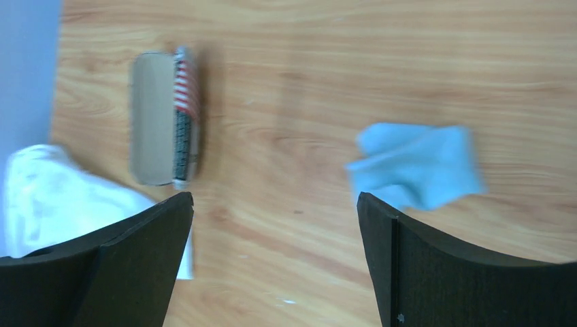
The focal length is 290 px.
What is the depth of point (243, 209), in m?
0.331
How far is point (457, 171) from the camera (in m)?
0.222
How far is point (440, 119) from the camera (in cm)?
23.9
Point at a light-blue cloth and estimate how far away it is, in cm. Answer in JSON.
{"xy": [417, 172], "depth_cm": 23.5}
